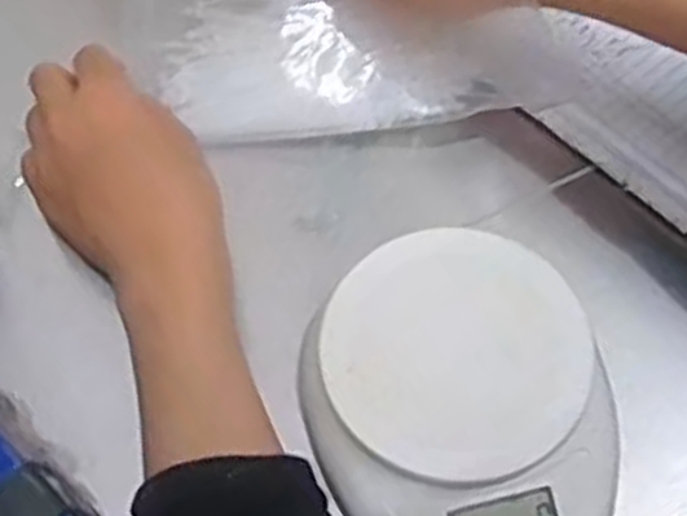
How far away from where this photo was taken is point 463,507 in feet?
1.246

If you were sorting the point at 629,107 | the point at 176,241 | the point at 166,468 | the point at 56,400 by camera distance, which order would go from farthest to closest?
the point at 56,400, the point at 629,107, the point at 176,241, the point at 166,468

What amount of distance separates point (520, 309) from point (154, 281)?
0.476 ft

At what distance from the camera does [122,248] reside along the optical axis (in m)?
0.400

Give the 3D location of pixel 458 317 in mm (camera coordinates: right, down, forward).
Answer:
(46, 24, 403)

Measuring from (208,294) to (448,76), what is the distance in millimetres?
167

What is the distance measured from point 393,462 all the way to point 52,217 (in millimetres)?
181

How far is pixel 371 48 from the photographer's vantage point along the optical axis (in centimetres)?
46.5

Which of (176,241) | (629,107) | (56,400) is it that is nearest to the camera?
(176,241)

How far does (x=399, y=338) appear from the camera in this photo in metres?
0.399

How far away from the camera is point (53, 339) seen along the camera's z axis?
27.10 inches

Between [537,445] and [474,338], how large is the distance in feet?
0.160

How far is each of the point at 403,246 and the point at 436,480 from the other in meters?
0.098

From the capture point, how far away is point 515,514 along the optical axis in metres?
0.380

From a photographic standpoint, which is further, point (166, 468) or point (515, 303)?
point (515, 303)

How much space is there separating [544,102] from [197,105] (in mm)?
164

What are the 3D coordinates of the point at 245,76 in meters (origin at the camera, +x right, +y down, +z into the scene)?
(-0.046, -0.085, 0.479)

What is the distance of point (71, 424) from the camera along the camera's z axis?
68.9cm

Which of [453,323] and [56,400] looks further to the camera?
[56,400]

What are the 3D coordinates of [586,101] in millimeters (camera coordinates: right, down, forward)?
(116, -75, 482)

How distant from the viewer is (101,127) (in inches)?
16.42

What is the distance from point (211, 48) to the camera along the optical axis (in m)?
0.496

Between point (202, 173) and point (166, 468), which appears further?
point (202, 173)
